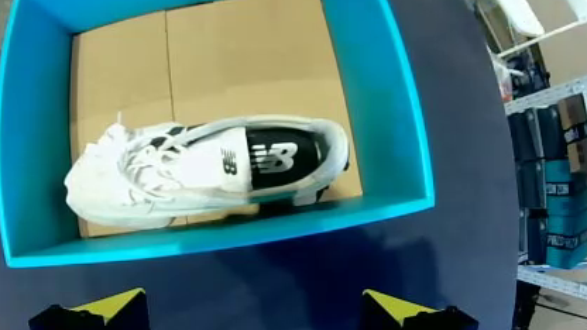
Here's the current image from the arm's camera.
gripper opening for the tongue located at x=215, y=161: 4.4 cm.
